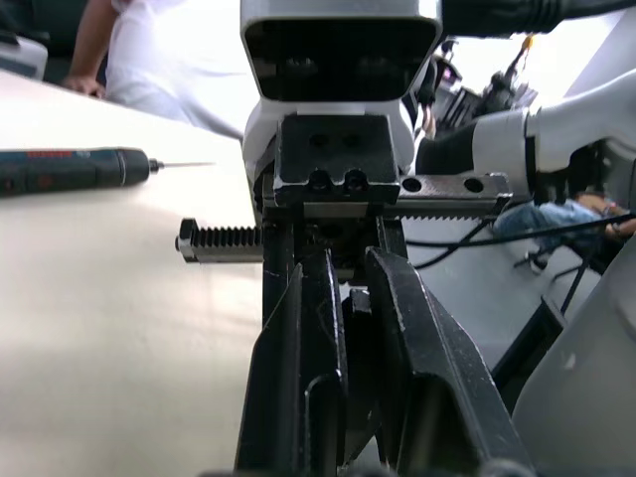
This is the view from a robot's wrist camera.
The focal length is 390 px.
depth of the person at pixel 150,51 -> Depth: 73.0 centimeters.
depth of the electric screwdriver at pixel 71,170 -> Depth: 34.7 centimeters.
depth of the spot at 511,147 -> Depth: 28.5 centimeters.
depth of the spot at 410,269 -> Depth: 7.9 centimeters.
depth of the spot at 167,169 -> Depth: 47.6 centimeters.
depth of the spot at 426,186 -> Depth: 13.1 centimeters.
